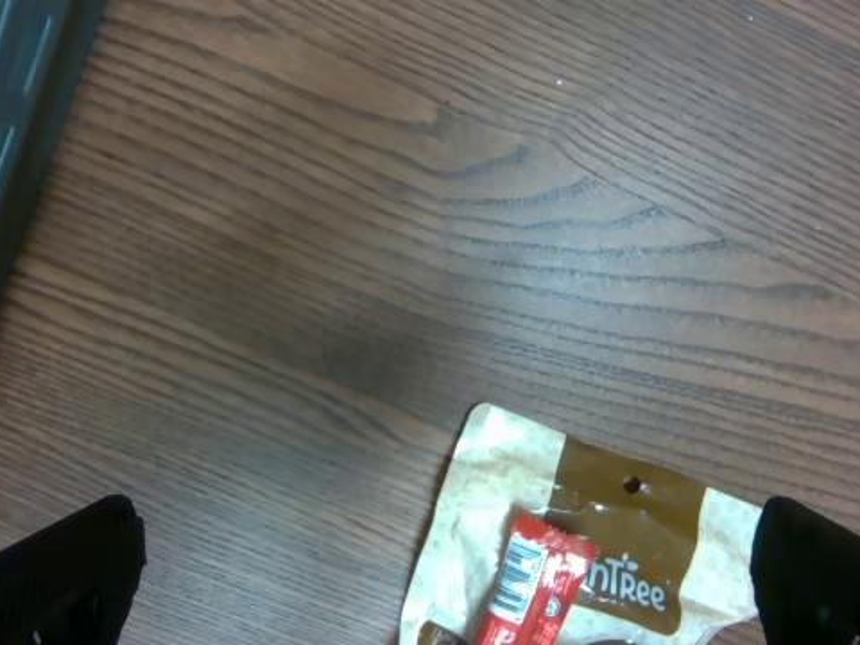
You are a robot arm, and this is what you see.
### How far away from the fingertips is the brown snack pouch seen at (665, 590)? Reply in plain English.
Estimated at 20.0 centimeters.

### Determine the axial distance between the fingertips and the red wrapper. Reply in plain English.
9.4 centimeters from the fingertips.

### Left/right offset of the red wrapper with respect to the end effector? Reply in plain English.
Close to 4.3 centimeters to the right.

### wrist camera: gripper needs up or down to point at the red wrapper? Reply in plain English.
It has to go down to point at the red wrapper.

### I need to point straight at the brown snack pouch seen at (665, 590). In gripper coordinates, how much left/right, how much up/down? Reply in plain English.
In the end effector's frame, pointing the fingers straight at the brown snack pouch seen at (665, 590) calls for a shift of 9.8 centimeters to the right and 14.0 centimeters down.

